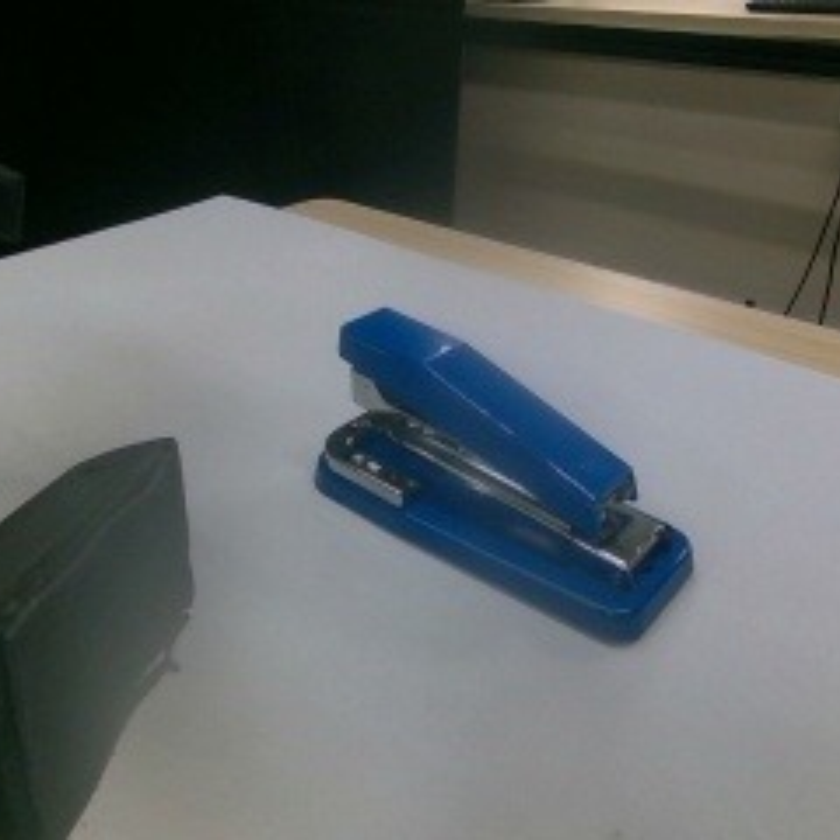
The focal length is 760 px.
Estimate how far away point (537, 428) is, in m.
0.236
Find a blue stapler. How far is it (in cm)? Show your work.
Location: (460, 463)
Edges: (359, 401), (688, 572)
Apparent span = √((688 - 359)² + (572 - 401)²) = 371 px
Real span ≈ 12.8 cm
Depth = focal length × real span / apparent span = 760 × 12.8 / 371 = 26.2 cm
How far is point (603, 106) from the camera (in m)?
1.465
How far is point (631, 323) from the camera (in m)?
0.400
